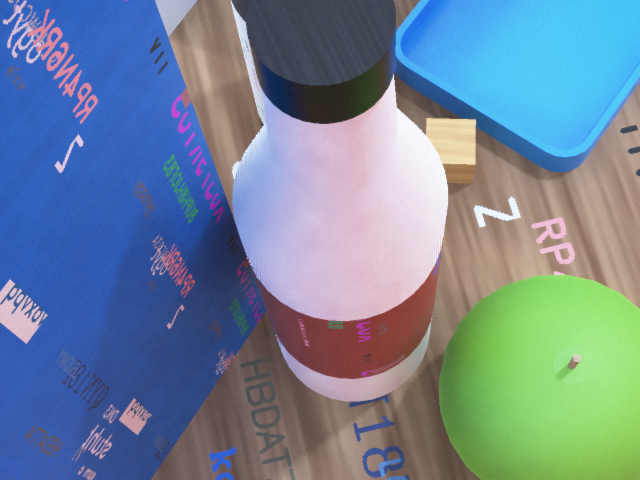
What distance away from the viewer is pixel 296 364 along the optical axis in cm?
40.4

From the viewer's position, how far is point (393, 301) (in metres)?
0.32

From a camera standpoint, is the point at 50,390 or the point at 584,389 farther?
the point at 584,389

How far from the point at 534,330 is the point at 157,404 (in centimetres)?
12.9

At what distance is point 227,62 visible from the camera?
18.96 inches

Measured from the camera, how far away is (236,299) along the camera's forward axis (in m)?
0.40

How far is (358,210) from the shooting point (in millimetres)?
272

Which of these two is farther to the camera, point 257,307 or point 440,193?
point 257,307

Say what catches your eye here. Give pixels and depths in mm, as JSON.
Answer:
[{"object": "bottle", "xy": [339, 198], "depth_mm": 268}]

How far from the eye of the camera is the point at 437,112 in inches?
18.42

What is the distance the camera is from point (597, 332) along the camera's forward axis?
0.36m

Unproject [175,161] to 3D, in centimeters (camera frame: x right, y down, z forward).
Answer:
(-3.7, -2.0, 28.2)

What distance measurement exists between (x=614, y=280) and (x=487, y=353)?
0.10 metres

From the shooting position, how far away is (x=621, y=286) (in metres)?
0.44

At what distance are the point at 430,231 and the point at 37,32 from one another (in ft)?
0.44

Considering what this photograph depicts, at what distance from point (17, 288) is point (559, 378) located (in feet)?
0.60

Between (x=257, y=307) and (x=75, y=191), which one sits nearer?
(x=75, y=191)

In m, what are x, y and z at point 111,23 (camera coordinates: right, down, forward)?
(-0.041, -0.042, 0.218)
